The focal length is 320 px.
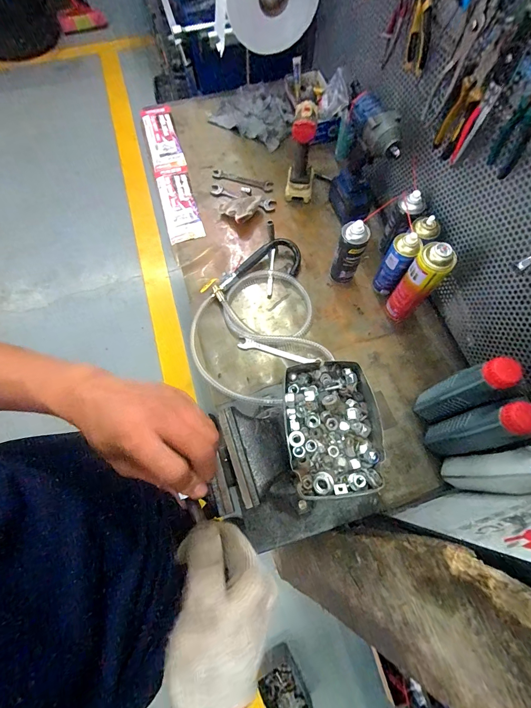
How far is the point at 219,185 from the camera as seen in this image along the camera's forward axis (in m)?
1.00

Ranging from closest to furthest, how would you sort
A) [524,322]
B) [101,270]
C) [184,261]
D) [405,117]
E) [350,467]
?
[350,467]
[524,322]
[405,117]
[184,261]
[101,270]

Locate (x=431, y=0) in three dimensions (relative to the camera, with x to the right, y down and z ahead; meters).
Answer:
(0.307, -0.655, 0.600)

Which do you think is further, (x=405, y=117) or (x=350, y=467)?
(x=405, y=117)

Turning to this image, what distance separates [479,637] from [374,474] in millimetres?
184

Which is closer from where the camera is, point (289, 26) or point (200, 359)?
point (200, 359)

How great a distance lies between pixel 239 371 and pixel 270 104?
952mm

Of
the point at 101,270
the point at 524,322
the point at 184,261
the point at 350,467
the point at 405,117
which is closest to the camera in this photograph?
the point at 350,467

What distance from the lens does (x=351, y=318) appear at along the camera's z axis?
2.721 feet

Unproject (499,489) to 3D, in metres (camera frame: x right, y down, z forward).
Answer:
(0.384, 0.221, 0.530)

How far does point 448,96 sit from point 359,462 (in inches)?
26.69

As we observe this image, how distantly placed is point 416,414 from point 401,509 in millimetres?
203

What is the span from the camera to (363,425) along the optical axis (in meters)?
0.48

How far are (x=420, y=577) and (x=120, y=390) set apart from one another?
41.0 cm

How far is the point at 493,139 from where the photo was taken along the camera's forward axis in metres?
0.56

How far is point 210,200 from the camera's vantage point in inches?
38.26

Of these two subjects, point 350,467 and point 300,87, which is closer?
point 350,467

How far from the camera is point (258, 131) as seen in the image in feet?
3.50

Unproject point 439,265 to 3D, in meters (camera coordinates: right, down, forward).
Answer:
(0.336, -0.170, 0.625)

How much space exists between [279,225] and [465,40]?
0.51 metres

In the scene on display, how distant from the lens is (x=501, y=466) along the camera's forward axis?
0.51 meters

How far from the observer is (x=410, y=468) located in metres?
0.69

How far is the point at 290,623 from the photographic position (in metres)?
1.26
